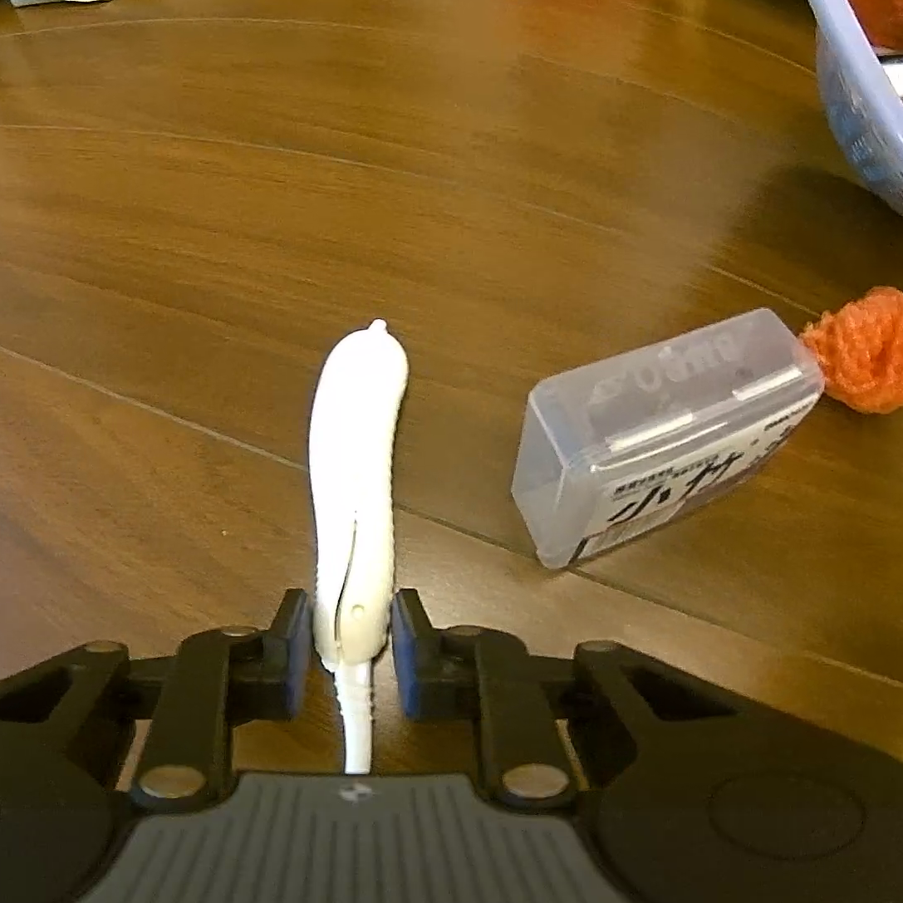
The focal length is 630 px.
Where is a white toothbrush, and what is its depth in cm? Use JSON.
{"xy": [357, 458], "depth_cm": 16.5}
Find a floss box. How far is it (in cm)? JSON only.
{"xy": [663, 458], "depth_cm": 12.7}
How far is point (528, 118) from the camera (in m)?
0.264
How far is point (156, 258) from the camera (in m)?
0.234
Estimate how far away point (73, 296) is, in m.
0.229
